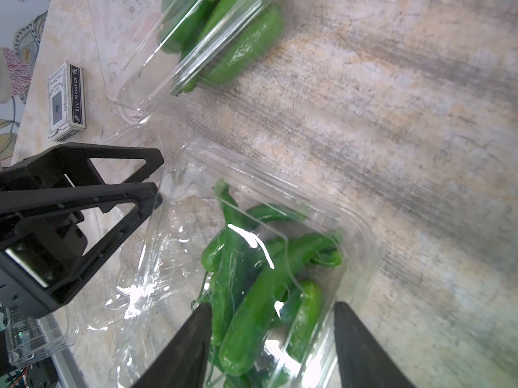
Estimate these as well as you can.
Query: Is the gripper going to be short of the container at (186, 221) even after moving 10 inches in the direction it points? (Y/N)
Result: N
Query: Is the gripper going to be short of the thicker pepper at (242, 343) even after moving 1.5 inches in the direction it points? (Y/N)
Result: N
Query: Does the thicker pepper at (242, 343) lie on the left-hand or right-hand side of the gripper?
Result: left
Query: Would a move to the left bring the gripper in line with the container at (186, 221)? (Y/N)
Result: Y
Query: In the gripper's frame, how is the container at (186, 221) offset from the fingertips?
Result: 3.4 inches left, 1.4 inches down and 4.9 inches forward
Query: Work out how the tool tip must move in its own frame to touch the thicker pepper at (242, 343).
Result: 0.7 inches left, 1.7 inches down and 0.6 inches forward
